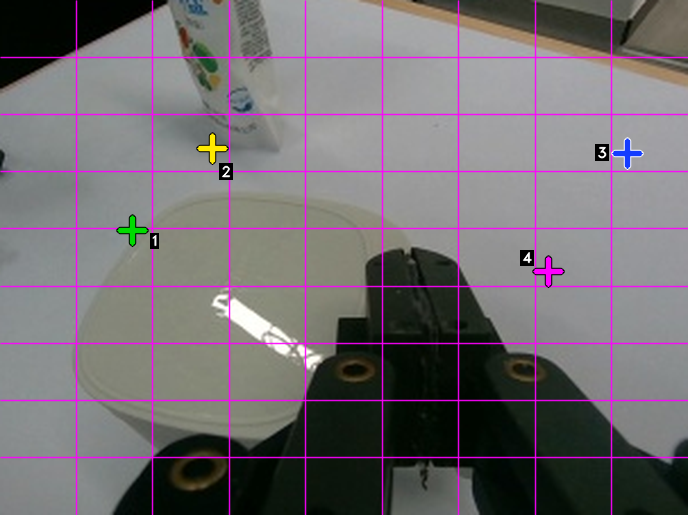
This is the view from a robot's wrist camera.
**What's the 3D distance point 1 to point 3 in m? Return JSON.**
{"result_m": 0.321}

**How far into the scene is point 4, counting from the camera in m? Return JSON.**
{"result_m": 0.260}

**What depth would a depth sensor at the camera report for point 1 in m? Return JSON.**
{"result_m": 0.321}

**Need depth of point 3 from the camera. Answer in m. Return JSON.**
{"result_m": 0.307}

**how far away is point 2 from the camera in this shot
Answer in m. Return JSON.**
{"result_m": 0.363}

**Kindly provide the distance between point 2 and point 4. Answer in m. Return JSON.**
{"result_m": 0.245}

